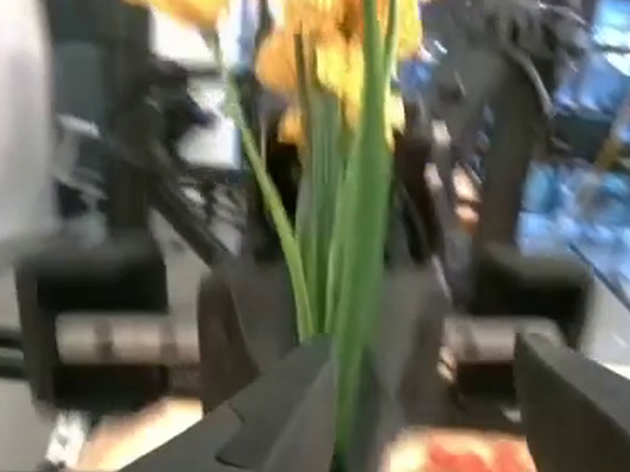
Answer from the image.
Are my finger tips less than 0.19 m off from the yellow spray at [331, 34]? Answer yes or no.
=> yes
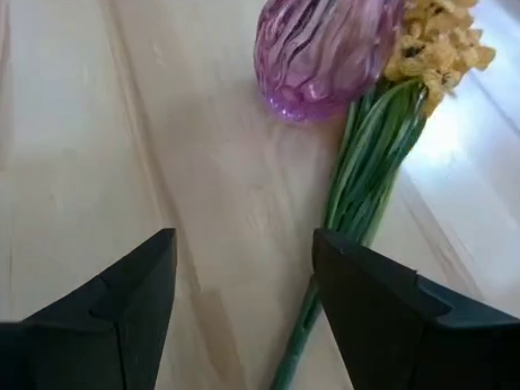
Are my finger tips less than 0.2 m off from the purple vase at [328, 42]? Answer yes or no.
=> yes
